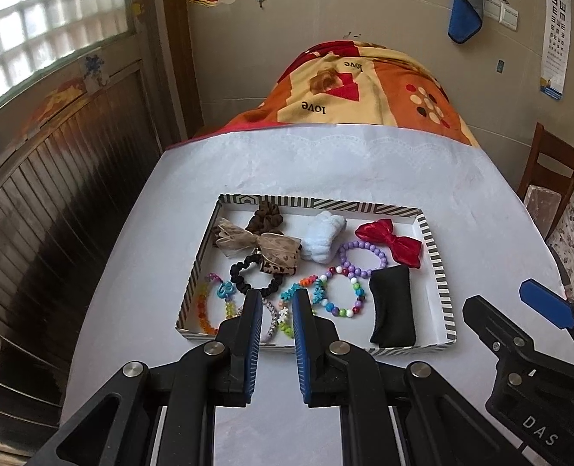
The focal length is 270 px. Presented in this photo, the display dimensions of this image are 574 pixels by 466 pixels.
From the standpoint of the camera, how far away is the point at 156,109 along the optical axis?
23.99 inches

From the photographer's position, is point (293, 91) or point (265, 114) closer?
point (265, 114)

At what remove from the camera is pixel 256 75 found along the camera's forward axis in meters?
0.710

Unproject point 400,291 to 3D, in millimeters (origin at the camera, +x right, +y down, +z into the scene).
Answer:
(140, 72, 298)

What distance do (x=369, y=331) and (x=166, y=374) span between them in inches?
11.00

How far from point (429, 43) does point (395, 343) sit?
0.806 metres

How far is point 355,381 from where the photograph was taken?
64mm

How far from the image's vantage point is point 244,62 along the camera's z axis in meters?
0.678

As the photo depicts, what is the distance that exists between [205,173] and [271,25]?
500 millimetres

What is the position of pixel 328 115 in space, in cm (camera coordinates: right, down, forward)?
(9.0, -24.7, 51.7)

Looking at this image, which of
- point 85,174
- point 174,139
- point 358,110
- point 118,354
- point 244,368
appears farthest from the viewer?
point 174,139

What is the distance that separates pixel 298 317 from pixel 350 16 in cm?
79.2

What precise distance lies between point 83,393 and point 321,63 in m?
0.835

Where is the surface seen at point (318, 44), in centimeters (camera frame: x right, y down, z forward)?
(9.6, -54.0, 61.4)

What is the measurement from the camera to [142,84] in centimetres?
51.2

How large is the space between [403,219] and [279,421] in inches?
13.73

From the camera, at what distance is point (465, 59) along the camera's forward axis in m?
0.554

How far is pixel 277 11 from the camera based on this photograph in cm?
54.5

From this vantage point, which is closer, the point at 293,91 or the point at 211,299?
the point at 211,299

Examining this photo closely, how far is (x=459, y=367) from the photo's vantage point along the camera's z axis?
25.6cm

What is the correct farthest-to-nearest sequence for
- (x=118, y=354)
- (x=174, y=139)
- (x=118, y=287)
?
(x=174, y=139) → (x=118, y=287) → (x=118, y=354)

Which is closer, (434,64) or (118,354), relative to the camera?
(118,354)

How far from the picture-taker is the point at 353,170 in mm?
467
